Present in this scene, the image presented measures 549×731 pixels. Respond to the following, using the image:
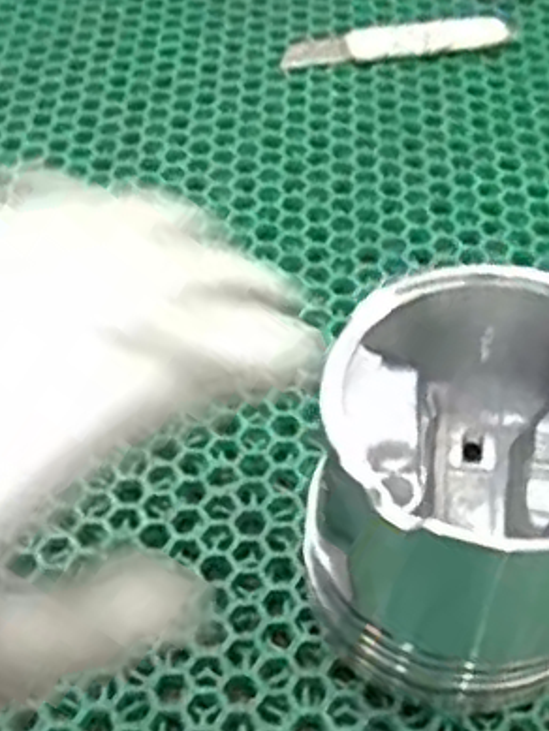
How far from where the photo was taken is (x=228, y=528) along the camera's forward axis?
1.158 ft

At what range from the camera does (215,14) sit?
0.556 meters

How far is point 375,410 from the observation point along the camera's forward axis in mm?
280

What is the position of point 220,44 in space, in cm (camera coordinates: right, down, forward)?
(-2.5, -15.0, 53.8)

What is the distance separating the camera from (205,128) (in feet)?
1.625

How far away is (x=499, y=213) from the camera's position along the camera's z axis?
460 millimetres

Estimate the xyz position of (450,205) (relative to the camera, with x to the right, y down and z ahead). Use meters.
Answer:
(0.073, -0.065, 0.463)

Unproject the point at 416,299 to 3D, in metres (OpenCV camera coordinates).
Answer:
(0.039, -0.017, 0.300)

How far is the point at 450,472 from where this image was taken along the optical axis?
329 millimetres

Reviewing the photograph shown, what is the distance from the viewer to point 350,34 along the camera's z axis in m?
0.537

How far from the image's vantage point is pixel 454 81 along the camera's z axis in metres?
0.519

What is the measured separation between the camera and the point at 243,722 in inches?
12.11
